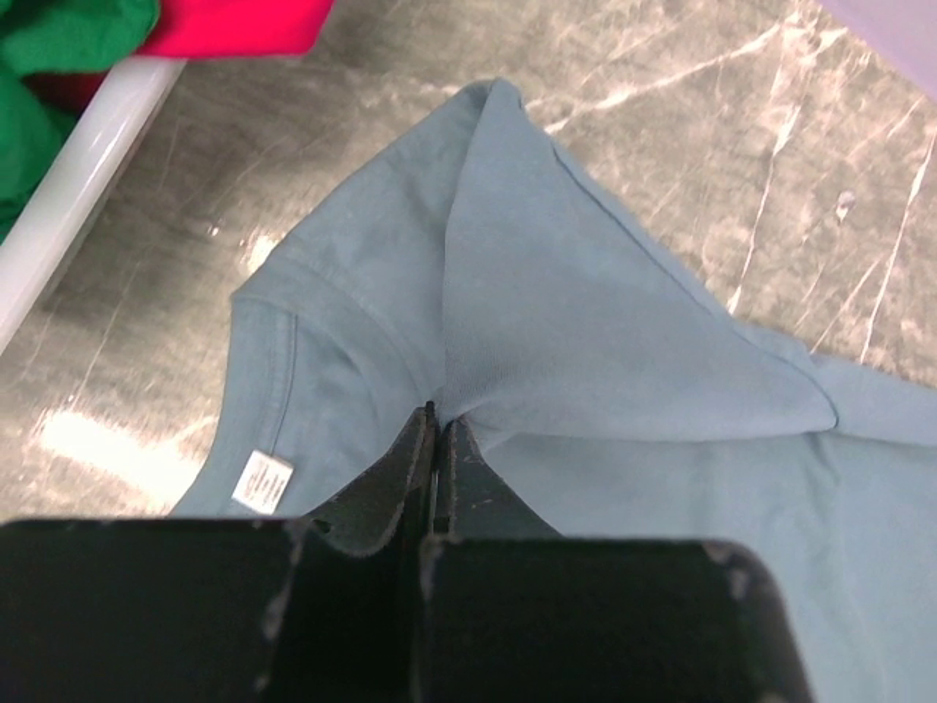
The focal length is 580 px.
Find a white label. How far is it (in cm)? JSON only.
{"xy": [265, 476], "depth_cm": 26.9}
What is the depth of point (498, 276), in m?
0.279
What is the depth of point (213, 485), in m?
0.265
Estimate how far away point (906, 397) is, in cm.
34.5
